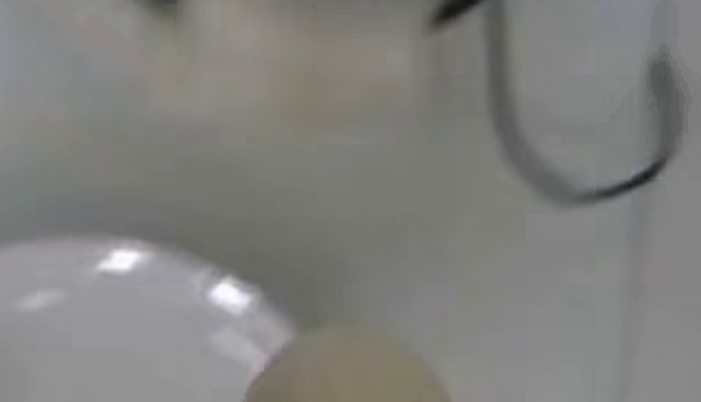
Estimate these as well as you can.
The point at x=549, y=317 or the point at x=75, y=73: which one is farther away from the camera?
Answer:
The point at x=549, y=317
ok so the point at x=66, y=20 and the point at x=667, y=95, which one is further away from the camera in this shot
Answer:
The point at x=667, y=95
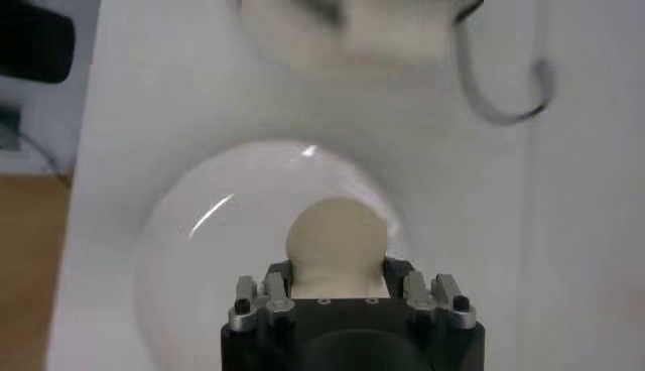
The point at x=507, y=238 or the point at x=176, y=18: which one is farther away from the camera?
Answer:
The point at x=507, y=238
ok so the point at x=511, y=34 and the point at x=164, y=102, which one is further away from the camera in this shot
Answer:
The point at x=511, y=34
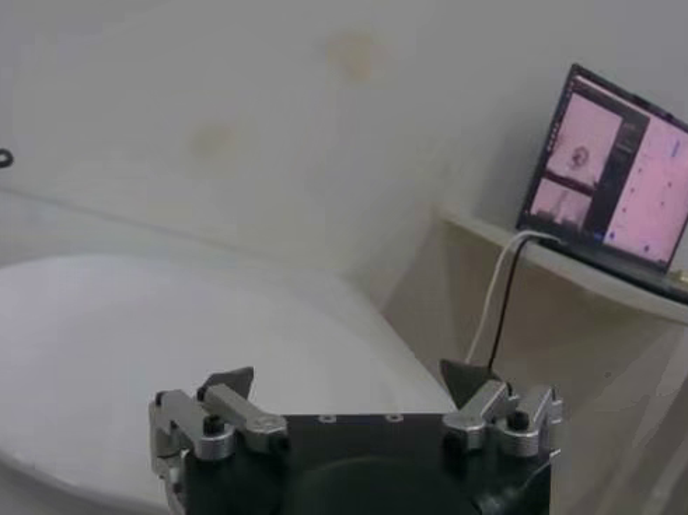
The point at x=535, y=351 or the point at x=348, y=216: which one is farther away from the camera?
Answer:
The point at x=535, y=351
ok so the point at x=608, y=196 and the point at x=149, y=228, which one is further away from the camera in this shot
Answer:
The point at x=608, y=196
